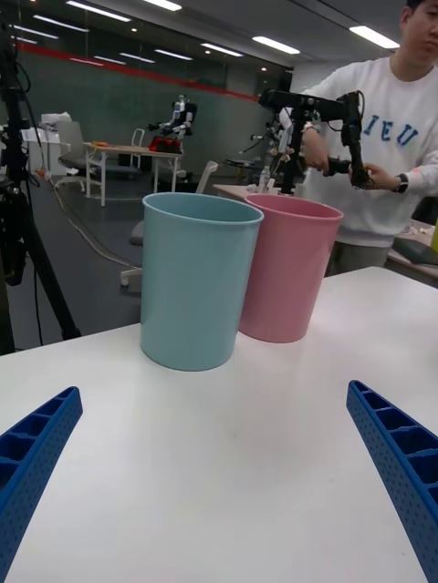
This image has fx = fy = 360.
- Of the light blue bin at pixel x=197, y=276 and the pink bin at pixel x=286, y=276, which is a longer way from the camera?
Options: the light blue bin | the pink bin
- the pink bin
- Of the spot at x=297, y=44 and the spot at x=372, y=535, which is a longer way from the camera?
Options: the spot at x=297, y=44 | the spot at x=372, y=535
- the spot at x=297, y=44
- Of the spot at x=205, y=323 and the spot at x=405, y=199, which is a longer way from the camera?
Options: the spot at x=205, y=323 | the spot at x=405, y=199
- the spot at x=405, y=199
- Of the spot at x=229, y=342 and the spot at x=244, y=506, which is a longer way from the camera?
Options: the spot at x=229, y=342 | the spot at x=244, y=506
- the spot at x=229, y=342
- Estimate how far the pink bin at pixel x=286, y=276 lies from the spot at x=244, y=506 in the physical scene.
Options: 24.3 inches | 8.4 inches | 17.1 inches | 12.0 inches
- 12.0 inches
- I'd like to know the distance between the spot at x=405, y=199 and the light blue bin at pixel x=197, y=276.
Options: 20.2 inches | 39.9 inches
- 39.9 inches
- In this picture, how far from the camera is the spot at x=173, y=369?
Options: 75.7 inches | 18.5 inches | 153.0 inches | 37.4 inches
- 18.5 inches
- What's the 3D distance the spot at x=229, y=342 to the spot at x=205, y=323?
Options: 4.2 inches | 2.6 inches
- 2.6 inches
